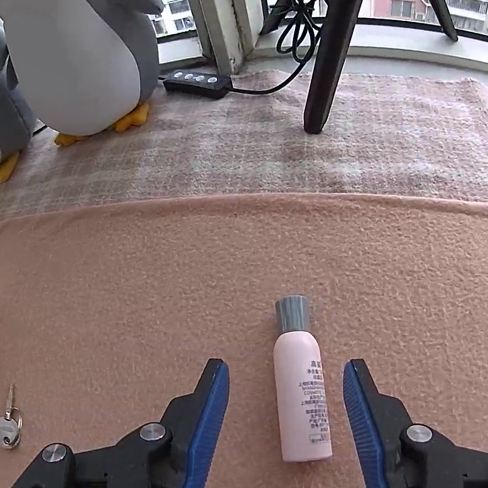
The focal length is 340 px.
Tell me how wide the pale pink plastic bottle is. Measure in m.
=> 0.020 m.
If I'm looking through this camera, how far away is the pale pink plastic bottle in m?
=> 0.122 m.
